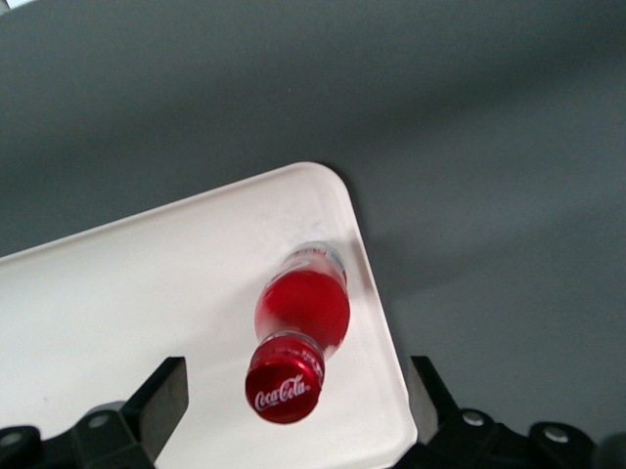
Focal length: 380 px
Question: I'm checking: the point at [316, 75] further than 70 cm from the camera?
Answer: No.

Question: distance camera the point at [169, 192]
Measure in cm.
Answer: Somewhere near 30.2 cm.

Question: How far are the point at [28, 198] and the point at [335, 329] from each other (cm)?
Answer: Looks like 28.1 cm.

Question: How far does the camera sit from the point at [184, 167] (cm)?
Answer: I'd say 29.9 cm.

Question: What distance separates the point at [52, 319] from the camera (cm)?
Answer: Depth: 31.5 cm.

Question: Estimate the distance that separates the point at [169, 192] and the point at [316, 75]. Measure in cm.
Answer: It's about 14.8 cm.

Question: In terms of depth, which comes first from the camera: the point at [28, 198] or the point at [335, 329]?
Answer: The point at [335, 329] is in front.

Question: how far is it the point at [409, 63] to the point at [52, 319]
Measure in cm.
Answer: Approximately 35.9 cm.

